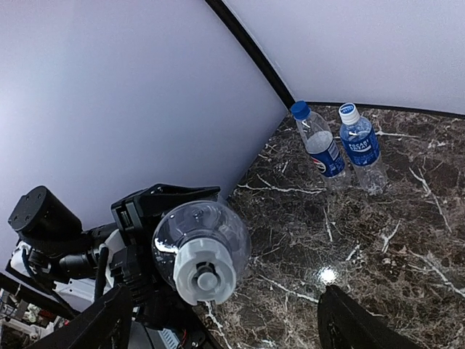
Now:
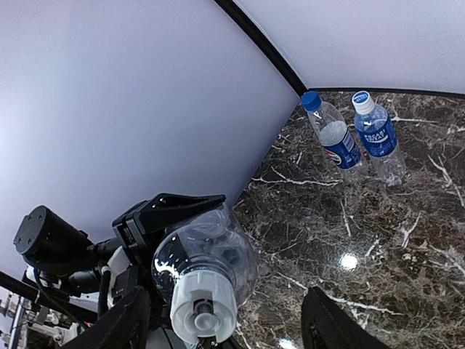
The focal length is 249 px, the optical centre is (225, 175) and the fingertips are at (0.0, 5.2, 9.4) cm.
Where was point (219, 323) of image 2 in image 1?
[219, 285]
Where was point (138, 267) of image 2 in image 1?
[135, 246]
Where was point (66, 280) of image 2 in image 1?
[57, 263]
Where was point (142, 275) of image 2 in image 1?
[139, 252]
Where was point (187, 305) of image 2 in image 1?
[192, 263]
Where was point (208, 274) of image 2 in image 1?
[210, 241]
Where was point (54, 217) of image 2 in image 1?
[52, 197]
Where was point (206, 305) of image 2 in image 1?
[207, 269]
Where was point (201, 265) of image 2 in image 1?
[202, 235]
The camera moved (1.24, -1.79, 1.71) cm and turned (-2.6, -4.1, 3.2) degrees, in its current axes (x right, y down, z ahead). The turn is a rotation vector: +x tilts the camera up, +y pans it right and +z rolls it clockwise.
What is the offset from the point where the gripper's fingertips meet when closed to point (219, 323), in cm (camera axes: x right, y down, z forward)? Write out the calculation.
Match in image 1: (219, 285)
Lens distortion: too large to triangulate
Depth by eye ≈ 9.9 cm
Right of the camera ≈ -0.3 cm
Down from the camera ≈ 6.7 cm
Offset = (right, down, depth) - fingertips = (-0.3, 6.7, 9.9) - (0.0, 5.2, 9.4) = (-0.3, 1.5, 0.5) cm
Is that point where the fingertips would close? maybe
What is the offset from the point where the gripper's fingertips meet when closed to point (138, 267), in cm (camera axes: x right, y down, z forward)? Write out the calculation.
Match in image 1: (135, 246)
Lens distortion: too large to triangulate
Depth by eye ≈ 16.9 cm
Right of the camera ≈ -6.5 cm
Down from the camera ≈ 6.9 cm
Offset = (right, down, depth) - fingertips = (-6.5, 6.9, 16.9) - (0.0, 5.2, 9.4) = (-6.5, 1.7, 7.5) cm
Is that point where the fingertips would close? no
